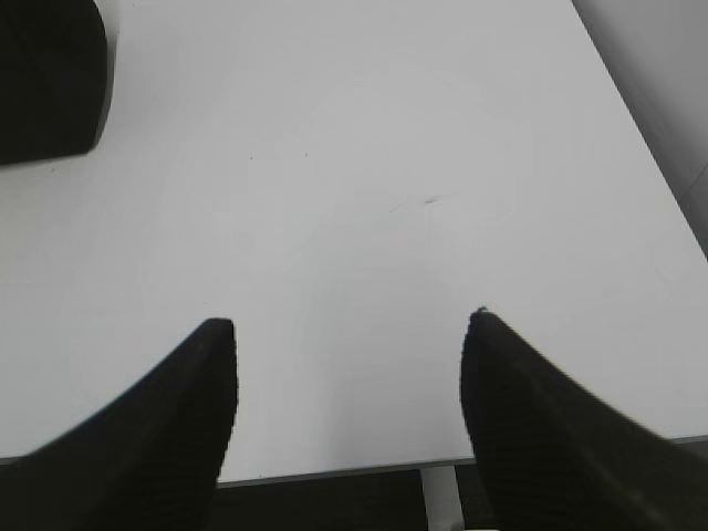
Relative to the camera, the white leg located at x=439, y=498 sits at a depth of 621 millimeters.
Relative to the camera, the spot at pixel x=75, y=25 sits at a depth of 353 millimeters.
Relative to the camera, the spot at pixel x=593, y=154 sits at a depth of 326 millimeters.
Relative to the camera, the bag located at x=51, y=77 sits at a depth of 322 millimeters.
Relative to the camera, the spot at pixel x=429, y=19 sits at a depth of 398 millimeters.
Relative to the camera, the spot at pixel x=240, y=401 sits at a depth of 262 millimeters.
